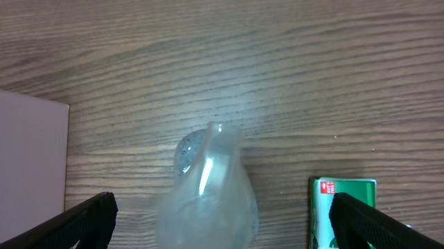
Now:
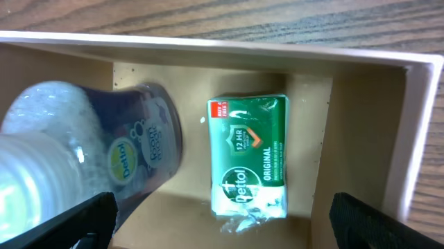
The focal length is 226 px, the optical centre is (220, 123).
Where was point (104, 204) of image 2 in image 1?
on the gripper
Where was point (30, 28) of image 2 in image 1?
out of view
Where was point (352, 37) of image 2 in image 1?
[96, 75]
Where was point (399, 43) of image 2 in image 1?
[122, 75]
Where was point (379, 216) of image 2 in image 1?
on the gripper
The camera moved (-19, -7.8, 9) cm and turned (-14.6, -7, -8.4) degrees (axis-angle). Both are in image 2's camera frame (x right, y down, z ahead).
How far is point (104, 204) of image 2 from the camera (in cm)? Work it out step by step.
Match in image 1: it moves with the camera, so can't triangulate
Depth ≈ 8.8 cm
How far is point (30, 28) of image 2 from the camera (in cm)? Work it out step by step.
Match in image 1: out of view, so can't triangulate
Depth ≈ 20.4 cm
